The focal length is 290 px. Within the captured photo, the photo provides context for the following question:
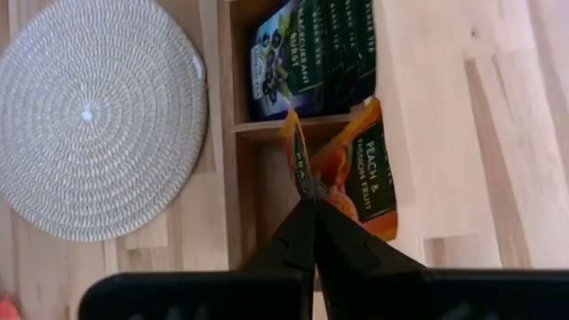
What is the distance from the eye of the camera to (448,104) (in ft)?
0.62

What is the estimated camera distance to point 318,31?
0.447 feet

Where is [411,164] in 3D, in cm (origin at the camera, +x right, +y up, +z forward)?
(8.1, -0.2, 18.9)

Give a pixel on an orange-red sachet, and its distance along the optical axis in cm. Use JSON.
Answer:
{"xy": [302, 164], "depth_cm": 11.1}

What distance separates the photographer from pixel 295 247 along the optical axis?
6.7 cm

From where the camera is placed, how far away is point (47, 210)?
0.739ft

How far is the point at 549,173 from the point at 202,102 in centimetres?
23.3

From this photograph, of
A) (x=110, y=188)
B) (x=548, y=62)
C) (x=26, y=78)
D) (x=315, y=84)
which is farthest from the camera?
(x=26, y=78)

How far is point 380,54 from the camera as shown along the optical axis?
19.7cm

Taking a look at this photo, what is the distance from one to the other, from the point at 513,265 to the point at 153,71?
0.28 meters

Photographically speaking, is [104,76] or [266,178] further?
[104,76]

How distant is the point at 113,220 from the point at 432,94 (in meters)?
0.24

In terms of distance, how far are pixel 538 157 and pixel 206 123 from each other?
220mm

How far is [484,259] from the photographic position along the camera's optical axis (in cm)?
17.8

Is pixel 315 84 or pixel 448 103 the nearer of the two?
pixel 315 84

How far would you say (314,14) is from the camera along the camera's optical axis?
0.452 ft

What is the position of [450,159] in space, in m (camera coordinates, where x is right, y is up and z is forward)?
(0.105, 0.001, 0.185)

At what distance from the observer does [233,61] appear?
16.5 cm
